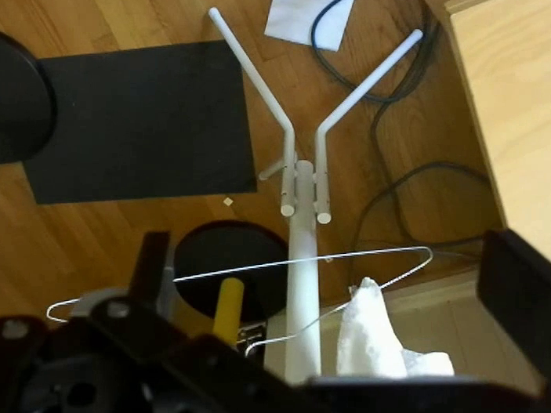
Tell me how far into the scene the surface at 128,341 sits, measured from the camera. 0.10m
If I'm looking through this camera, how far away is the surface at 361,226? 1.56m
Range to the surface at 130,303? 0.12m
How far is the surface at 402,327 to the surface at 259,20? 0.89m
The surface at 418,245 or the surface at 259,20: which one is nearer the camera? the surface at 259,20
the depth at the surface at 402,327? 1.59m
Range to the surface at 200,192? 1.54m
